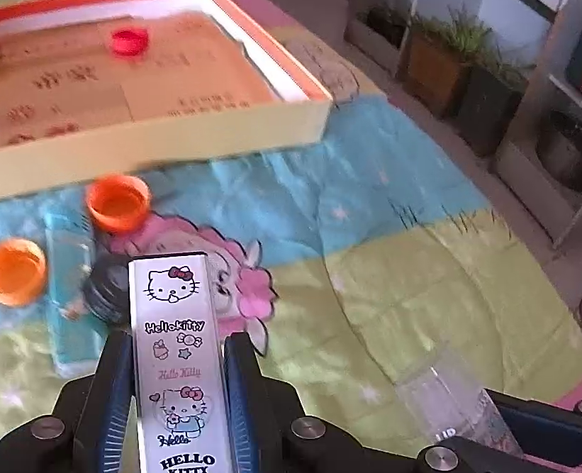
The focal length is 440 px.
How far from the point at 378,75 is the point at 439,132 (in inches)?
13.42

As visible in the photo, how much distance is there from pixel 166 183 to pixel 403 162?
15.6cm

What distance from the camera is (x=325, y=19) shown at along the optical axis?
5.999 feet

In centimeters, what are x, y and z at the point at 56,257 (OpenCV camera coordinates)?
(-9.9, 1.0, 16.8)

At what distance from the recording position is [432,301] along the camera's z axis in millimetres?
214

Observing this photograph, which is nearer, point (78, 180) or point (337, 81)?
point (78, 180)

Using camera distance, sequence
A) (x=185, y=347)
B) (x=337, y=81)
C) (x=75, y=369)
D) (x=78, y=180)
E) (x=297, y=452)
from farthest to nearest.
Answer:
(x=337, y=81) > (x=78, y=180) > (x=75, y=369) > (x=185, y=347) > (x=297, y=452)

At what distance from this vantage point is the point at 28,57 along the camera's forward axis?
284mm

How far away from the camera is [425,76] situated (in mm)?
1378

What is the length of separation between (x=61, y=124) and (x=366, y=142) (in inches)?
7.84

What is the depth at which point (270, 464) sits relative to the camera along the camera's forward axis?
0.247 feet

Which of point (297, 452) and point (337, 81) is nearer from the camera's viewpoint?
point (297, 452)

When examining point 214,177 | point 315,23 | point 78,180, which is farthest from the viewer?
point 315,23

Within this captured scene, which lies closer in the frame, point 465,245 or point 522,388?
point 522,388

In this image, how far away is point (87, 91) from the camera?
26.1cm

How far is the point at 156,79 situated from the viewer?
28.4 cm

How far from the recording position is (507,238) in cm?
25.9

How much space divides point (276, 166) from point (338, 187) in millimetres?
38

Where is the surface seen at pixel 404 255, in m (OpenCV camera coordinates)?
(0.061, 0.010, 0.230)

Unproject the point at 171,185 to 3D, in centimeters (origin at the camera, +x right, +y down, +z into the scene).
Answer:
(-6.3, -2.7, 22.4)

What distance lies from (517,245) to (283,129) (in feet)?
0.548

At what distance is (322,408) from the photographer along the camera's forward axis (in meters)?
0.166

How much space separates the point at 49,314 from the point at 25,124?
146 millimetres
